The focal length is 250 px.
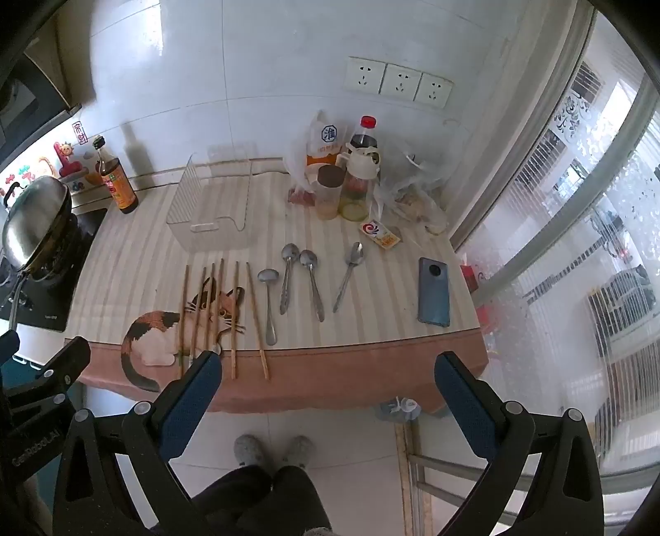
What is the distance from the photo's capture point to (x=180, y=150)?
52.5cm

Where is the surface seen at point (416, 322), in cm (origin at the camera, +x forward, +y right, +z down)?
(48.0, 16.6, 8.8)

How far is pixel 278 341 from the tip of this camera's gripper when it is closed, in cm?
32.1

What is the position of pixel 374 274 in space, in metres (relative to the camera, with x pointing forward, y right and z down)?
(0.524, 0.087, -0.008)

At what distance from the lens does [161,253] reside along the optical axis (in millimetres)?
477

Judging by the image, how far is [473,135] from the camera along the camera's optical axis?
1.657 feet

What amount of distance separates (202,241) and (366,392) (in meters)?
0.43

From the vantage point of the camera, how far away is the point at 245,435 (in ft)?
3.04

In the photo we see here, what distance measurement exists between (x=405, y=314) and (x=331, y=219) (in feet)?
0.90

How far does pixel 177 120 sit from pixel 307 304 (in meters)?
0.55

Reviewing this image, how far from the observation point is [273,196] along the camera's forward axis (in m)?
0.60

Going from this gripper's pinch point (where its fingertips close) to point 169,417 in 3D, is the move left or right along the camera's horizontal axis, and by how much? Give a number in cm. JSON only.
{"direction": "left", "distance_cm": 5.3}

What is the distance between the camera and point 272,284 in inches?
18.83

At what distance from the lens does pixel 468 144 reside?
1.749ft

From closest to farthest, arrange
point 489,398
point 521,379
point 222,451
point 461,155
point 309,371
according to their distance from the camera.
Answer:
point 489,398 → point 309,371 → point 521,379 → point 461,155 → point 222,451

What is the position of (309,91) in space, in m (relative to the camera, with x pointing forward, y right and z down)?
(0.461, -0.052, -0.423)

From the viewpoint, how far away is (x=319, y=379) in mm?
403

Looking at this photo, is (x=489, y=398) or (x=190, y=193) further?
(x=190, y=193)

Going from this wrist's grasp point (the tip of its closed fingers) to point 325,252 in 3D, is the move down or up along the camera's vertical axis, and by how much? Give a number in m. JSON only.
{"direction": "up", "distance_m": 0.090}

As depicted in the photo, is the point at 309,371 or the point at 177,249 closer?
the point at 309,371

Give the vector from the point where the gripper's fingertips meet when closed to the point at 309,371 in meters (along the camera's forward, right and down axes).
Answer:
(0.278, -0.040, 0.121)

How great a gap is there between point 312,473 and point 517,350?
964 mm

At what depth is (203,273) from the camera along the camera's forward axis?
467 mm

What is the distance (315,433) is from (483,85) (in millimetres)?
1395

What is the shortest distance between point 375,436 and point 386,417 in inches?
7.19

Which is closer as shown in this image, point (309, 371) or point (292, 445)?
point (309, 371)

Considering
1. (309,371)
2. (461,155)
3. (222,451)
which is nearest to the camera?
(309,371)
